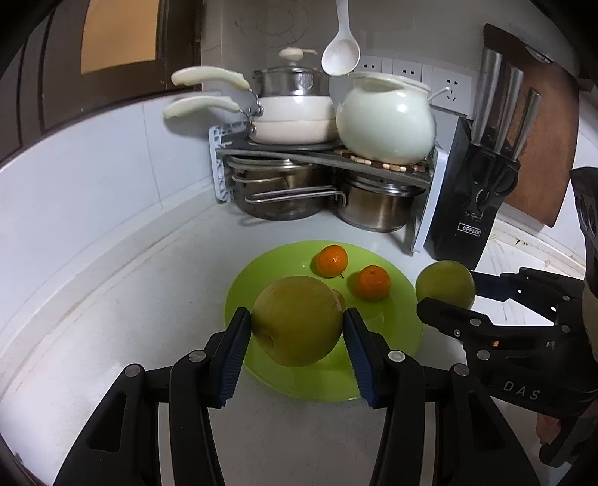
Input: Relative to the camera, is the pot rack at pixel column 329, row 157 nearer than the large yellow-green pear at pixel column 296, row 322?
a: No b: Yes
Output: a
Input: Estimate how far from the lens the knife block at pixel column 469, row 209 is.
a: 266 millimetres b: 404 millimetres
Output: a
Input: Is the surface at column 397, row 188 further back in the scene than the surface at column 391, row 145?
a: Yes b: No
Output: a
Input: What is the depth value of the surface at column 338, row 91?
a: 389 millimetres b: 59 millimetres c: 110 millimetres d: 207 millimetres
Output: a
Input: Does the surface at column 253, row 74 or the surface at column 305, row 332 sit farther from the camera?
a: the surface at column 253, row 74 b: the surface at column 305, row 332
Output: a
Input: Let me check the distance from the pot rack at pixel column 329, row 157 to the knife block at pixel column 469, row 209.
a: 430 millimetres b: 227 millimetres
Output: b
